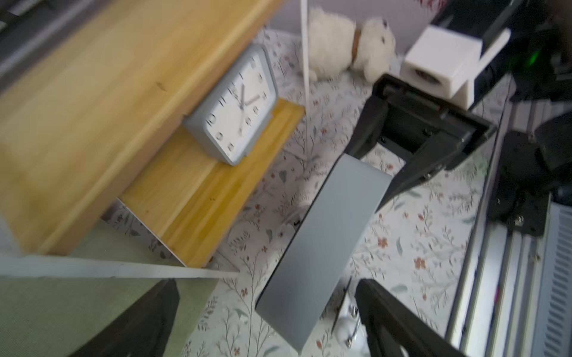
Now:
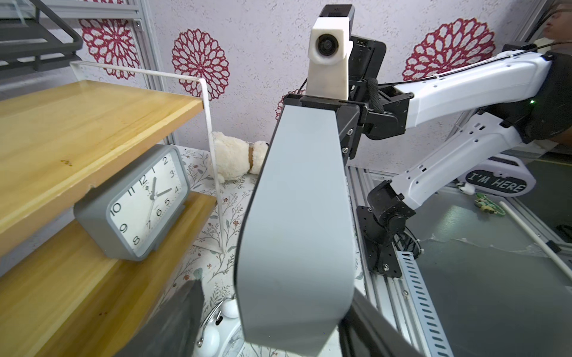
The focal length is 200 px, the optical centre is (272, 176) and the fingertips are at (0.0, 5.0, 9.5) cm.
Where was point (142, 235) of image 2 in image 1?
[235, 142]
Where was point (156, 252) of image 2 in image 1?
[247, 157]
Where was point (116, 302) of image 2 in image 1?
[219, 194]
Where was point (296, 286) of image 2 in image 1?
out of view
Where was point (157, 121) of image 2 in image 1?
[239, 18]
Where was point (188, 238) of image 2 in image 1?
[274, 148]
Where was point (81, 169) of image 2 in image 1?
[172, 96]
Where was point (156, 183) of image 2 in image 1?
[244, 91]
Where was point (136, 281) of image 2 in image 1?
[233, 179]
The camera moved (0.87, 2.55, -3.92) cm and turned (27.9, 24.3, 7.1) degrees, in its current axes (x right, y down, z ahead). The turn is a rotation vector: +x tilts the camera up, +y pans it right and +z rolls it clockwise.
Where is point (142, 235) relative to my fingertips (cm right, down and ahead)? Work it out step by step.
Match in image 1: (235, 142)
Lens distortion: small, but non-square pixels can throw off triangulation
Depth ≈ 26.2 cm
Right of the camera ≈ -16.9 cm
Down from the camera ≈ 7.2 cm
From the fingertips = (right, down, depth) − fingertips = (-16.9, 7.2, 26.2) − (0.0, 5.0, 9.5) = (-16.9, 2.2, 16.7) cm
Between the fingers? no
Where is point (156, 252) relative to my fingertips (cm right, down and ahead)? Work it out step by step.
Match in image 1: (247, 157)
Lens distortion: small, but non-square pixels can throw off triangulation
Depth ≈ 28.4 cm
Right of the camera ≈ -16.4 cm
Down from the camera ≈ 10.1 cm
From the fingertips = (right, down, depth) − fingertips = (-16.4, 10.1, 28.4) − (0.0, 5.0, 9.5) = (-16.4, 5.1, 18.9) cm
Between the fingers? no
